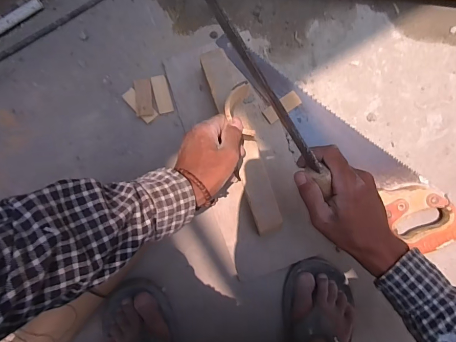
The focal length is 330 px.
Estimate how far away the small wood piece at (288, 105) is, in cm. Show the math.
Edges: (265, 118), (298, 96)
Physical size ≈ 6.5 cm
Size in the image = √((298 − 265)² + (118 − 96)²) = 40 px
Depth = focal length × physical size / size in the image = 330 × 6.5 / 40 = 53.6 cm
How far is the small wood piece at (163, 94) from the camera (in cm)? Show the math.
Edges: (157, 75), (166, 113)
Physical size ≈ 6.3 cm
Size in the image = √((166 − 157)² + (113 − 75)²) = 39 px
Depth = focal length × physical size / size in the image = 330 × 6.3 / 39 = 53.3 cm
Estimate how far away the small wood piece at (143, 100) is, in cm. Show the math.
Edges: (141, 79), (145, 116)
Physical size ≈ 6.0 cm
Size in the image = √((145 − 141)² + (116 − 79)²) = 37 px
Depth = focal length × physical size / size in the image = 330 × 6.0 / 37 = 53.5 cm
